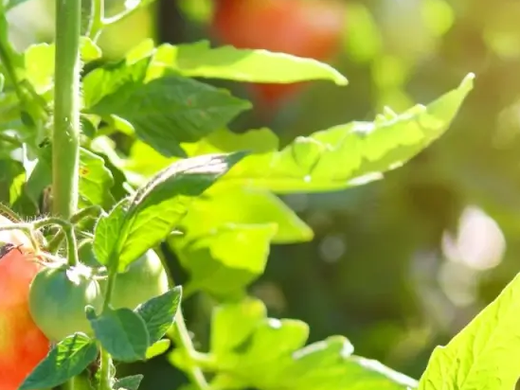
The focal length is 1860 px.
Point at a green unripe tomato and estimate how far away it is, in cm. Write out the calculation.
Pixel: (62, 300)
Edges: (44, 332), (84, 265)
Size in pixels = sqrt((84 - 44)^2 + (332 - 265)^2) = 78 px
Actual size ≈ 2.3 cm
Depth = focal length * actual size / size in pixels = 1860 * 2.3 / 78 = 54.8 cm
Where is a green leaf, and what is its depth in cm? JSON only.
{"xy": [474, 380], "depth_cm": 52.4}
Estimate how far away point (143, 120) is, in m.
0.611
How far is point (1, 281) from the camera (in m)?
0.549
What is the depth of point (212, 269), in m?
0.685
